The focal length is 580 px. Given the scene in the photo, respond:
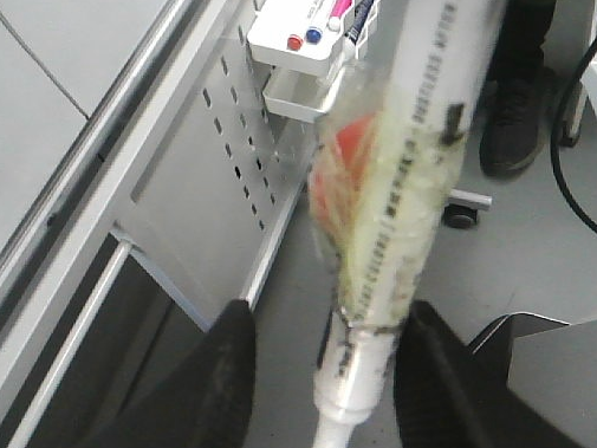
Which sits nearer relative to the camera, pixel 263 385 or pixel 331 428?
pixel 331 428

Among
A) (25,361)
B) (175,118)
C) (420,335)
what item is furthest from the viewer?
(175,118)

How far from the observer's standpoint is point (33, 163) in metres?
0.329

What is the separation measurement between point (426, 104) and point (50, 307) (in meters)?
0.344

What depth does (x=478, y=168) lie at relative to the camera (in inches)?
49.29

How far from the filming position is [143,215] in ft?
1.495

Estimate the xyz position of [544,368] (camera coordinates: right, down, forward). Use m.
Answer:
(0.308, 0.179, 0.737)

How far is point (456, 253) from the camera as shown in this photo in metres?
1.173

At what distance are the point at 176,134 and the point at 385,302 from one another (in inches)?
15.97

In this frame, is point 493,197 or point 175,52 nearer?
point 175,52

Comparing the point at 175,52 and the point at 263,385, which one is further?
the point at 263,385

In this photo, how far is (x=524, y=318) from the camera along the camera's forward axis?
3.491 ft

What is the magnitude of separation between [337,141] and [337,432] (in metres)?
0.062

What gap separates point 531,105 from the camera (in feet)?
3.693

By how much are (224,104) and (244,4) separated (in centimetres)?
9.7

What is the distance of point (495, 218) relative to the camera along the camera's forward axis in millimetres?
1194

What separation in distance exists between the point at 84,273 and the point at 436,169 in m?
0.350

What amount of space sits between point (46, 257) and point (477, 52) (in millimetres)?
344

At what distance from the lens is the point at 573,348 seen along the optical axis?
0.693m

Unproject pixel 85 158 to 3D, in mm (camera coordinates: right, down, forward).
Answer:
(-131, -41, 367)

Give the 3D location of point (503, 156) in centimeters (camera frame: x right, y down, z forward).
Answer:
(41.6, -13.7, 116.2)

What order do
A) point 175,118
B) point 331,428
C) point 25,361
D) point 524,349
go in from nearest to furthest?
point 331,428 → point 25,361 → point 175,118 → point 524,349

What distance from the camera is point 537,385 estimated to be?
2.410ft
